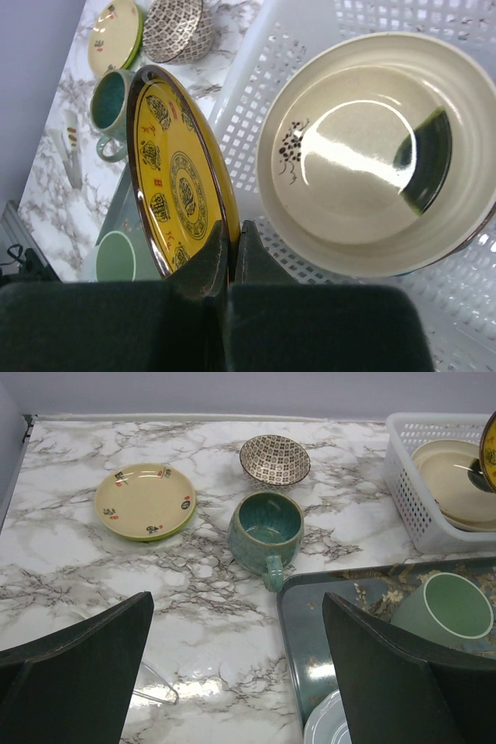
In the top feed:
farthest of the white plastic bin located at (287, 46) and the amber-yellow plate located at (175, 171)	The white plastic bin
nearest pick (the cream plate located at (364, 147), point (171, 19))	The cream plate located at (364, 147)
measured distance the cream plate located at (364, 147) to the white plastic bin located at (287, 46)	12 cm
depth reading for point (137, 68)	55 cm
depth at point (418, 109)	23 cm
